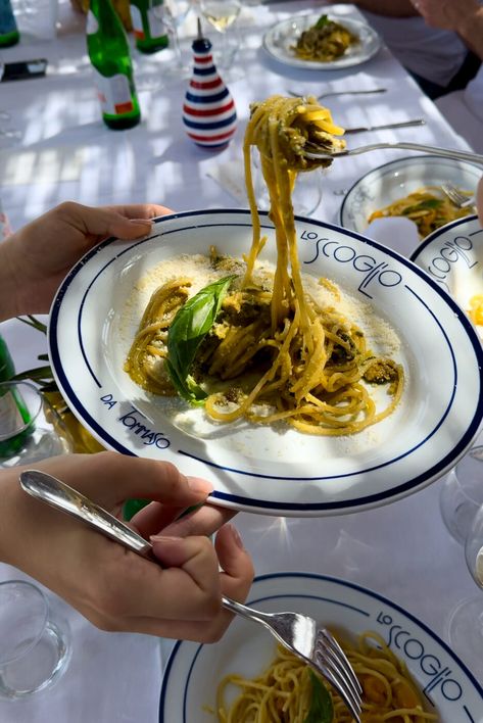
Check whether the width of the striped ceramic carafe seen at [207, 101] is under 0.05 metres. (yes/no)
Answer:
no
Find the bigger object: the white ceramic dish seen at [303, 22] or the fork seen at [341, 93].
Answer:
white ceramic dish
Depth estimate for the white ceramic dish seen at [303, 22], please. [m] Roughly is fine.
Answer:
2.1
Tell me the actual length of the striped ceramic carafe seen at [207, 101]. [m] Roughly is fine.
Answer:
0.2
